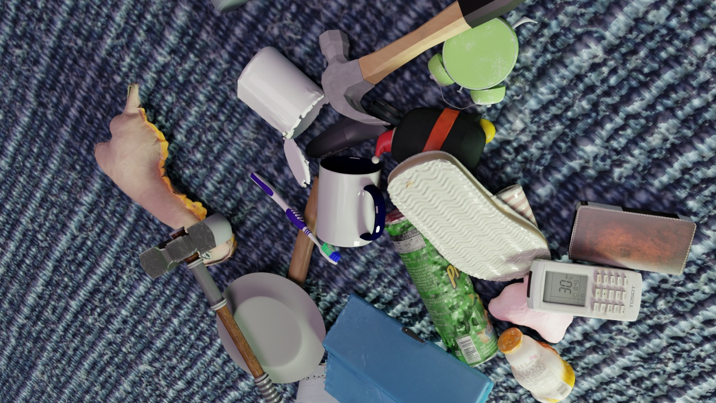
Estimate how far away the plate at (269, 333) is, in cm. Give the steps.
Opposite edges: (273, 273), (274, 383)
Physical span parallel to the image plane ≈ 16.2 cm
Span in pixels = √((274 - 273)² + (383 - 273)²) = 110 px
Focal length ≈ 510 px
Distance from the camera = focal length × physical span / span in pixels = 510 × 16.2 / 110 = 75.1 cm
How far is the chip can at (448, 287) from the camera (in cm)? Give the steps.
Opposite edges: (396, 209), (476, 365)
Physical span parallel to the image plane ≈ 22.7 cm
Span in pixels = √((476 - 396)² + (365 - 209)²) = 175 px
Distance from the camera = focal length × physical span / span in pixels = 510 × 22.7 / 175 = 66.2 cm
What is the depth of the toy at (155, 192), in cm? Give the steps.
Opposite edges: (128, 86), (232, 254)
Physical span parallel to the image plane ≈ 29.2 cm
Span in pixels = √((232 - 128)² + (254 - 86)²) = 198 px
Distance from the camera = focal length × physical span / span in pixels = 510 × 29.2 / 198 = 75.2 cm
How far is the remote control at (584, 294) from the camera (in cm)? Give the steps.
Opposite edges: (527, 284), (641, 297)
Physical span parallel to the image plane ≈ 13.5 cm
Span in pixels = √((641 - 527)² + (297 - 284)²) = 115 px
Distance from the camera = focal length × physical span / span in pixels = 510 × 13.5 / 115 = 59.9 cm
